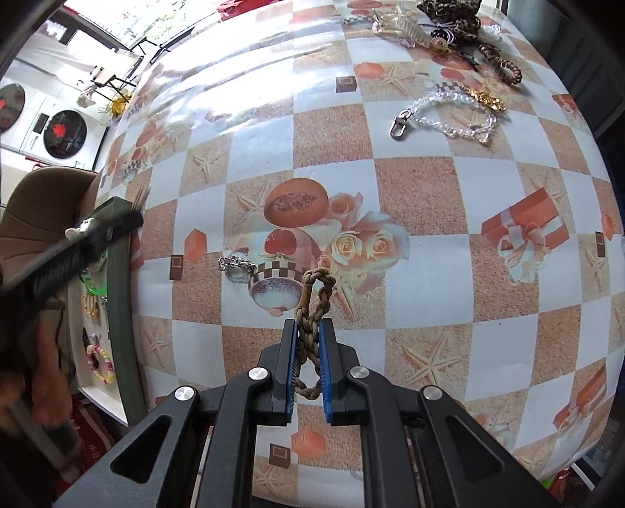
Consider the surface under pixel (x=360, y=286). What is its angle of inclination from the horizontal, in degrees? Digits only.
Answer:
0
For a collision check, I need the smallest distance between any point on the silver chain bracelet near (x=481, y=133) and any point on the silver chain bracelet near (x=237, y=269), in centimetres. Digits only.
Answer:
15.5
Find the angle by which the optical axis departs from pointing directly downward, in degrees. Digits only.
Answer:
17
